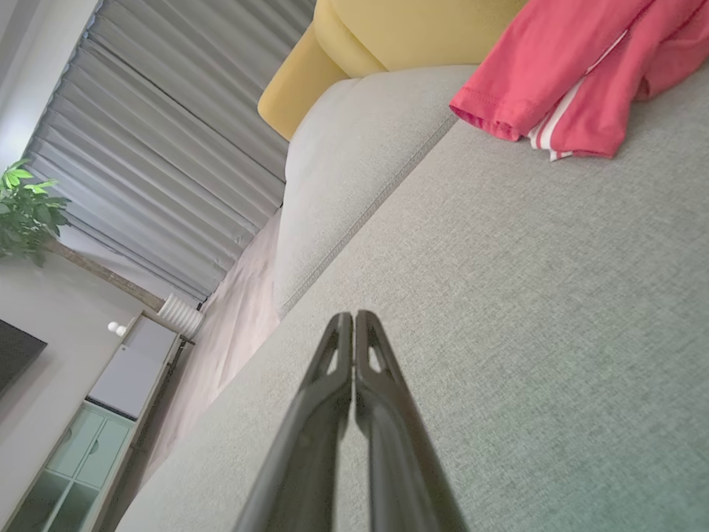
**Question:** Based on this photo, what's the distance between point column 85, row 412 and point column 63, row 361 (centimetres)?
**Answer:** about 65 cm

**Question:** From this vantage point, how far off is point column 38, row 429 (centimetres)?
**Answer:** about 208 cm

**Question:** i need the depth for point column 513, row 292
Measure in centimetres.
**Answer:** about 20 cm

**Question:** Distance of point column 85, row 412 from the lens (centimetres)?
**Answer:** about 205 cm

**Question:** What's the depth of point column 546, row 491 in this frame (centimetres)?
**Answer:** about 14 cm

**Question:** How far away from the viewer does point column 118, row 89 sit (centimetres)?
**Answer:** about 315 cm

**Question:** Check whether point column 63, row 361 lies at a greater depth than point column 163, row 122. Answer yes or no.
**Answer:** no

